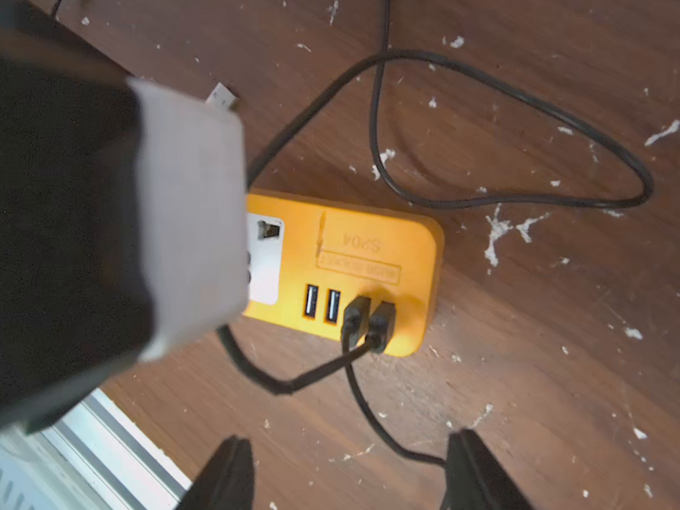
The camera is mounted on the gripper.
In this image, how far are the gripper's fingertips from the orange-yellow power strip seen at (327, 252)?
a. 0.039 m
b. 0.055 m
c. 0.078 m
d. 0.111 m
c
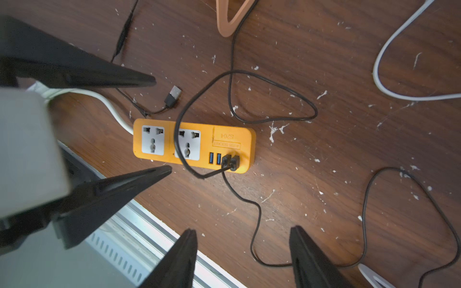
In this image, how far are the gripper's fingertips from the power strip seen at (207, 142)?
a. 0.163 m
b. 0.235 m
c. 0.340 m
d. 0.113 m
d
